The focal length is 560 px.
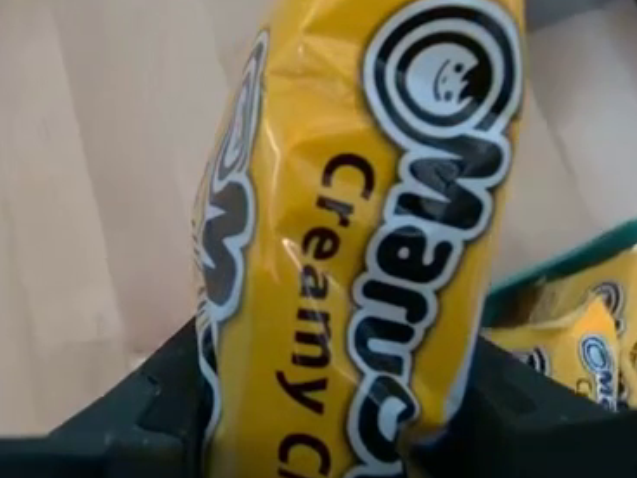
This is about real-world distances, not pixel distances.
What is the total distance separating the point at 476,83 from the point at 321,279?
2.8cm

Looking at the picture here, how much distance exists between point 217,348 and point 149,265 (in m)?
0.239

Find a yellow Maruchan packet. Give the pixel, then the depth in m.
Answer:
(381,220), 0.066 m

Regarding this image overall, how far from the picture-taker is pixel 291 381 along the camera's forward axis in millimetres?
66

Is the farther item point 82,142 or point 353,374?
point 82,142

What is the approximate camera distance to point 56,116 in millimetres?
306

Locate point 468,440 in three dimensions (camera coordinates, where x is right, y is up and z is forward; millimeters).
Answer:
(18, -24, 70)

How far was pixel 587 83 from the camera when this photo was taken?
0.388 m

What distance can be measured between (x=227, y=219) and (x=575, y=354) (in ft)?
0.603

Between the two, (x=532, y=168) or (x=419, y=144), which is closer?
(x=419, y=144)

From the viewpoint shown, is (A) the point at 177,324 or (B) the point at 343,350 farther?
(A) the point at 177,324

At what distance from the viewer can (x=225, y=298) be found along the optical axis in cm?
7.1

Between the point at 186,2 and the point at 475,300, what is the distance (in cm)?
32.9

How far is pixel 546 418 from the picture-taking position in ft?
0.213

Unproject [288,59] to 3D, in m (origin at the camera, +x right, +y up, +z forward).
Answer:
(-0.004, 0.021, 0.067)

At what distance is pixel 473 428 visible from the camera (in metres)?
0.069

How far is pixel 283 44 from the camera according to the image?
0.223 feet

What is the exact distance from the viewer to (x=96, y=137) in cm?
30.8
